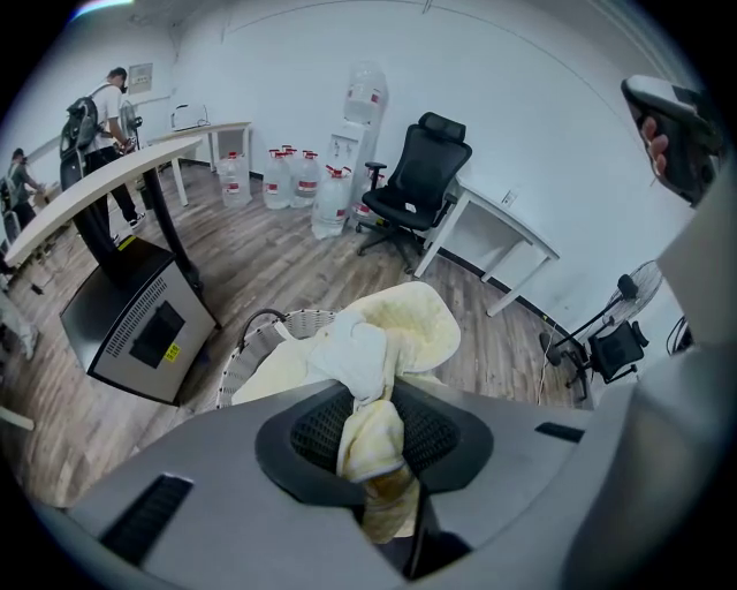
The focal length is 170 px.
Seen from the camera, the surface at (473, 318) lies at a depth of 4.5 feet.
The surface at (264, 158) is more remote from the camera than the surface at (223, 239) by 2.3 feet.
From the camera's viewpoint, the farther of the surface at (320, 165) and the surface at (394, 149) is the surface at (320, 165).
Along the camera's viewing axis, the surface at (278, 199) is 5.5 feet out.
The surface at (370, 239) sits 5.8 feet from the camera.
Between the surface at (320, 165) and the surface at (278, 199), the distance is 2.2 feet.
